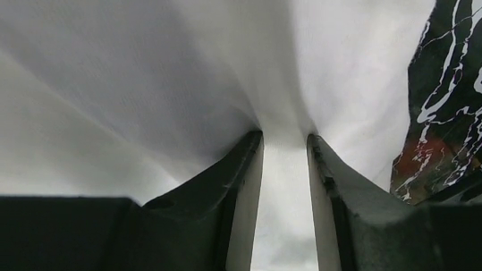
- Please estimate the fingertips' distance from the white cloth near (181, 12). (Unit: inches) No need to be exact.
- 3 inches
